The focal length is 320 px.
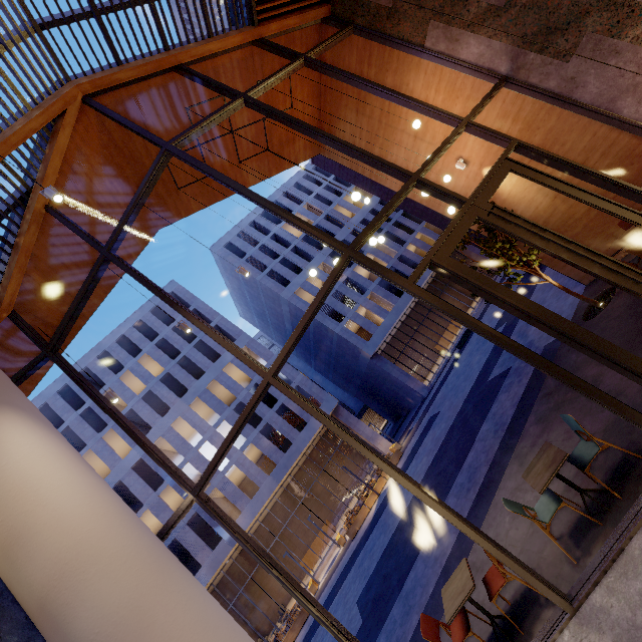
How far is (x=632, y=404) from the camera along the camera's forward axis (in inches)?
189

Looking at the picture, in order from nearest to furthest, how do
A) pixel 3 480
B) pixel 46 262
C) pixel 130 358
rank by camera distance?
pixel 3 480
pixel 46 262
pixel 130 358

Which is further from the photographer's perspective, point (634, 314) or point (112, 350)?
point (112, 350)

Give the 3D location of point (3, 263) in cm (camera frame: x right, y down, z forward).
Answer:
(-617, -112, 623)

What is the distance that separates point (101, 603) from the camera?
3.18 meters

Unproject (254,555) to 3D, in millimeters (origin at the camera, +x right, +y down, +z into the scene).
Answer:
(-968, 3400, 4660)

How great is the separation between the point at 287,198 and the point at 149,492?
33811mm

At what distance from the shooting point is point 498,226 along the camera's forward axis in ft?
16.5

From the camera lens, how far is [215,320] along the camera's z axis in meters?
31.1

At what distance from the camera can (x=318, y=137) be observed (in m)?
6.09

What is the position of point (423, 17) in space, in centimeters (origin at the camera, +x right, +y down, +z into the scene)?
(227, -671, 710)

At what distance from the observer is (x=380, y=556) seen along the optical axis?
12875 millimetres

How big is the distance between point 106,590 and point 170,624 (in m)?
0.73

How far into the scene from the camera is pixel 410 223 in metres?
37.1

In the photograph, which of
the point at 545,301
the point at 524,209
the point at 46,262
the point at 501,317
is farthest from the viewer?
the point at 501,317

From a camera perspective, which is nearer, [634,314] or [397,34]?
[634,314]

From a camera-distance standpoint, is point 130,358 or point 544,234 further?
point 130,358

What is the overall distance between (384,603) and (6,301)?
12540 millimetres

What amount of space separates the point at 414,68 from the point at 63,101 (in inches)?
305

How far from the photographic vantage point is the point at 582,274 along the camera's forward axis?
29.9ft

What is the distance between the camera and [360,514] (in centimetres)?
2039

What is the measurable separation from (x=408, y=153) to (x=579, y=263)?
6.62 meters

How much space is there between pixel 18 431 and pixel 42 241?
4.69 m
